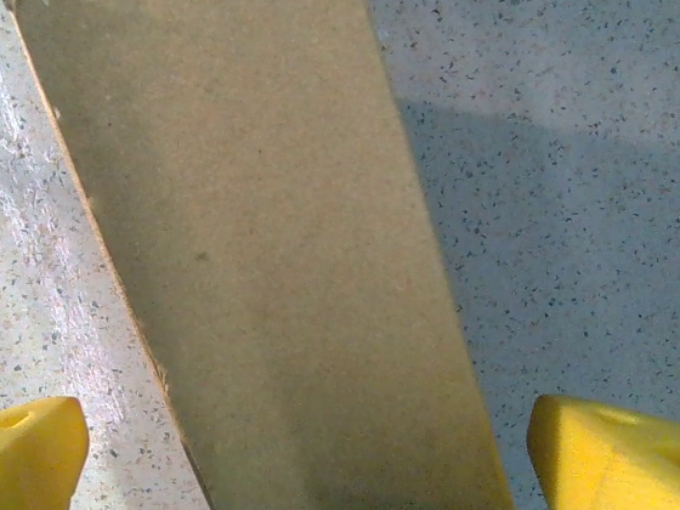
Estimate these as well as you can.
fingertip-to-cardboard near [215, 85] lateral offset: left by 0.014 metres
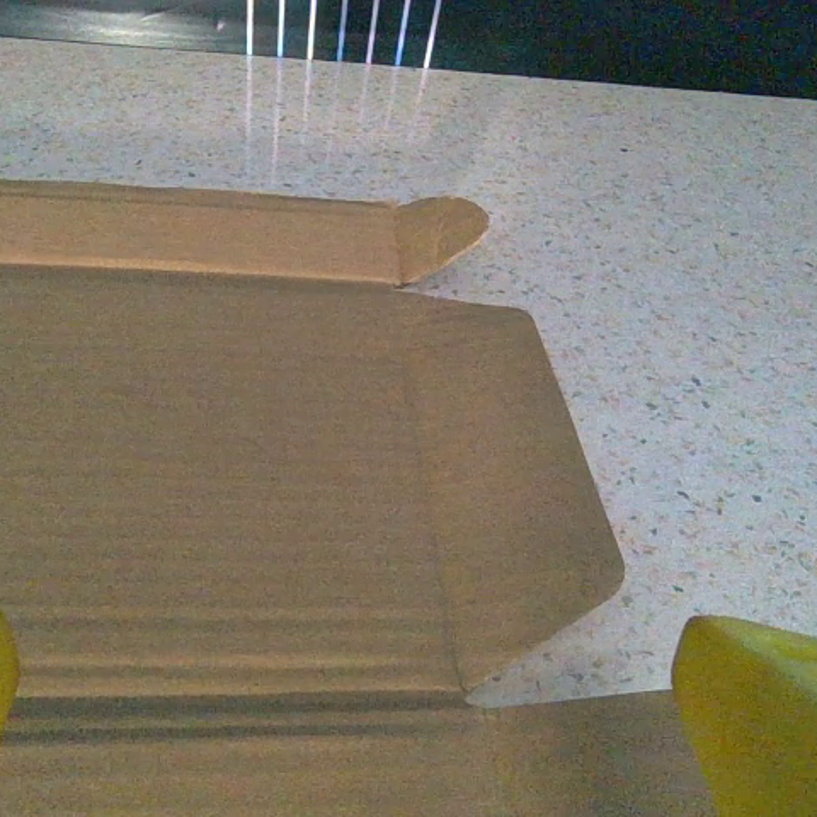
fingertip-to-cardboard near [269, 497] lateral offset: left by 0.022 metres
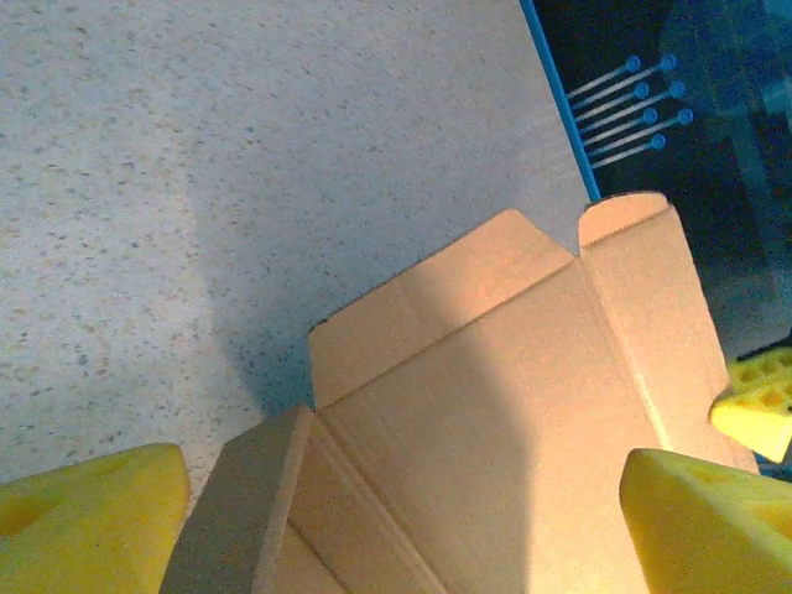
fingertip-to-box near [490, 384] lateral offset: right by 0.046 metres
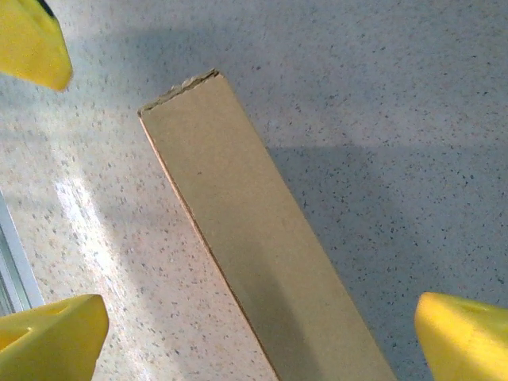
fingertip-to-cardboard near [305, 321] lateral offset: right by 0.022 metres
